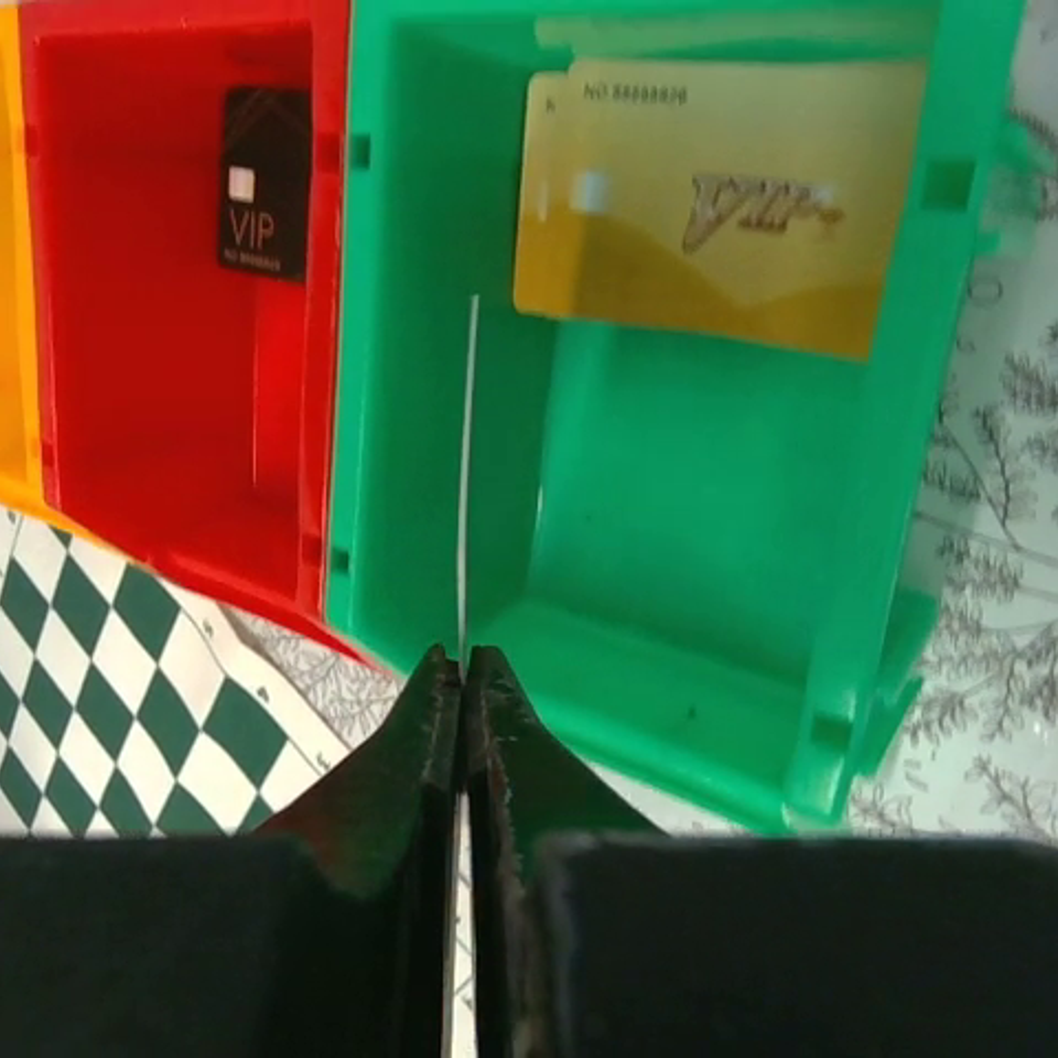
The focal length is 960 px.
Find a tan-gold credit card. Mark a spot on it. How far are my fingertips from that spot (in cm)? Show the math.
Where the fingertips would meet: at (466, 657), depth: about 14.9 cm
Tan-gold credit card: at (713, 210), depth: about 20.1 cm
Ahead = object depth - fingertip depth = 20.1 - 14.9 = 5.2 cm
Right of the fingertips: about 5.2 cm
Down from the fingertips: about -8.8 cm
Total distance = sqrt(ahead^2 + right^2 + down^2) = sqrt(5.2^2 + 5.2^2 + (-8.8)^2) = 11.5 cm
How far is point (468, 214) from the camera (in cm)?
21.7
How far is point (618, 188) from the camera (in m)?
0.212
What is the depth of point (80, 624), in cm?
44.7
